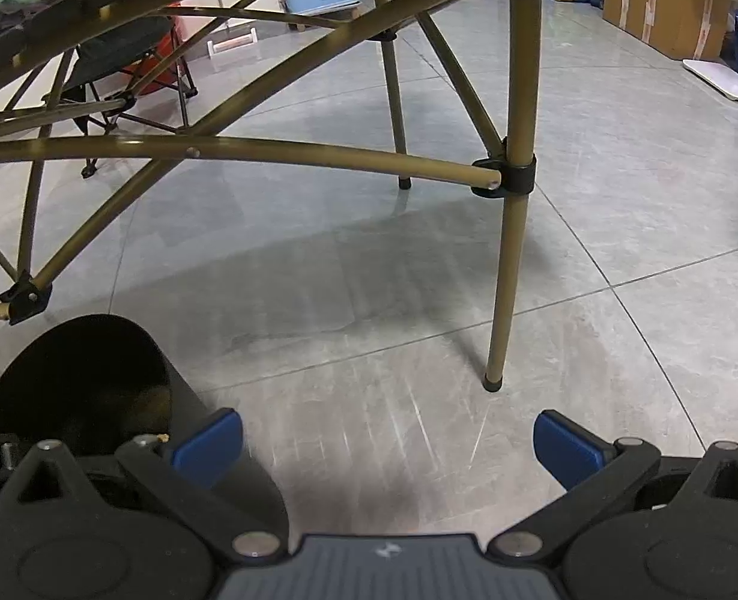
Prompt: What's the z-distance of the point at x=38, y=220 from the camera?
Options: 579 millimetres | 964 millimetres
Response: 964 millimetres

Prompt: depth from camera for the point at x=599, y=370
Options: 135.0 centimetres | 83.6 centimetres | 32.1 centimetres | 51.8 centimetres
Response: 51.8 centimetres

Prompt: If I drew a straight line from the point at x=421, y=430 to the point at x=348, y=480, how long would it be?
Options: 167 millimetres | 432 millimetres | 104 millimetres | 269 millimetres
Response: 104 millimetres

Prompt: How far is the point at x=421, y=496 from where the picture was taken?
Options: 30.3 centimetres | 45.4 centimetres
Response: 45.4 centimetres

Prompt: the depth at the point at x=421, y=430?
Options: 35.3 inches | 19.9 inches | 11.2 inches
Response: 19.9 inches

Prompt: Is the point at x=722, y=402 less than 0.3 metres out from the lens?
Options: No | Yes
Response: No

